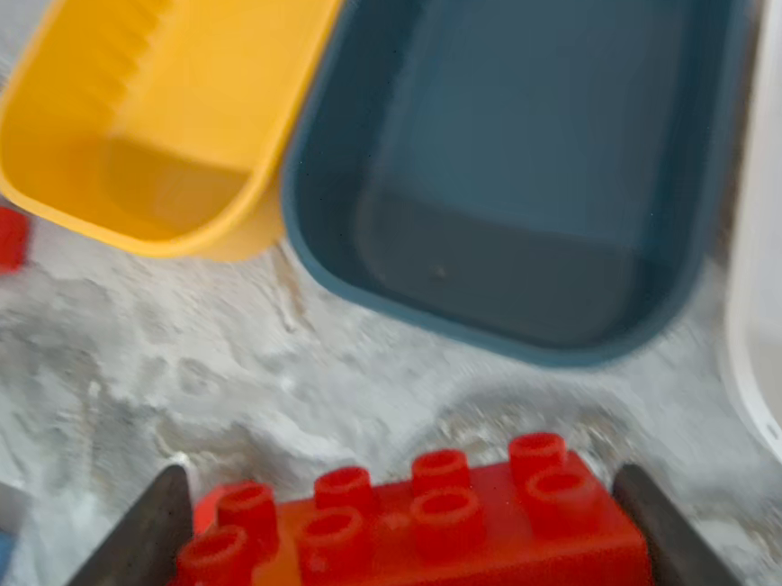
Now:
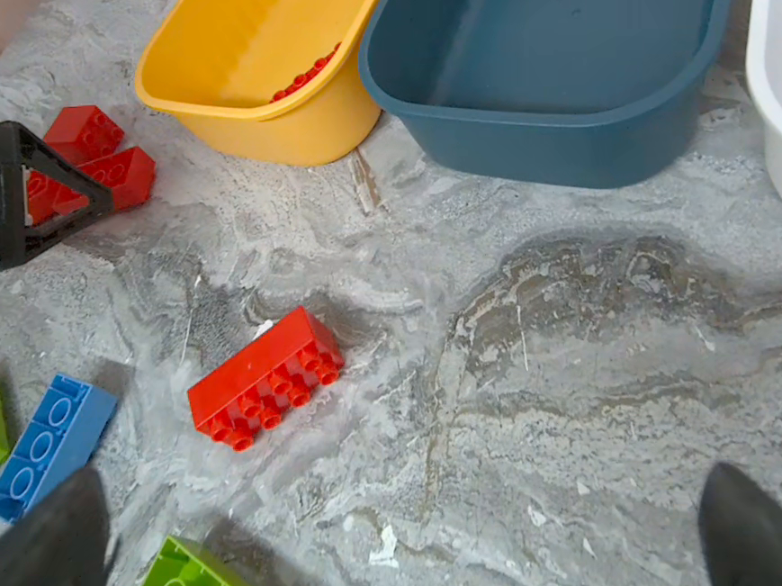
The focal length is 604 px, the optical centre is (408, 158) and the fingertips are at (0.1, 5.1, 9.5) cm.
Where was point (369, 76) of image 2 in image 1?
[294, 228]
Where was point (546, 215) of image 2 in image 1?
[486, 363]
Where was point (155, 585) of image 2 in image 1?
out of view
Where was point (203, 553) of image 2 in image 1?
out of view
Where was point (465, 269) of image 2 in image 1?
[399, 418]
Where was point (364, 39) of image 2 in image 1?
[286, 173]
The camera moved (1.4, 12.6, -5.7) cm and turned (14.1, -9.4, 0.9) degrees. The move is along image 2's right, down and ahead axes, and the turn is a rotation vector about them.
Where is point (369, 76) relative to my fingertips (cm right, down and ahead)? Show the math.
In image 1: (294, 228)
Lens distortion: small
With the camera's turn undone = (294, 228) rotated by (-14.1, 9.4, -0.9) degrees = (393, 385)
Disparity in y = 385 - 76 = 309 px
Pixels from centre = 385 - 158 = 227 px
Depth = (focal length · move down - pixels from centre · move ahead) / disparity = (604 · 12.6 - 227 · (-5.7)) / 309 = (7610.4 - (-1293.9)) / 309 = 8904.3 / 309 = 28.8 cm
Right of the camera ≈ -1.8 cm
Down from the camera ≈ -3.7 cm
Offset = (right, down, depth) - fingertips = (-1.8, -3.7, 28.8) - (0.1, 5.1, 9.5) = (-1.9, -8.8, 19.3) cm
Would the fingertips close on that exact spot? no
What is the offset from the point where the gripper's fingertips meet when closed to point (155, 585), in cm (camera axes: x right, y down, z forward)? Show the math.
In image 1: out of view, so can't triangulate
Estimated depth ≈ 25.1 cm
Right of the camera ≈ -10.5 cm
Down from the camera ≈ 16.6 cm
Offset = (right, down, depth) - fingertips = (-10.5, 16.6, 25.1) - (0.1, 5.1, 9.5) = (-10.6, 11.5, 15.6) cm
Would the fingertips close on that exact spot? no
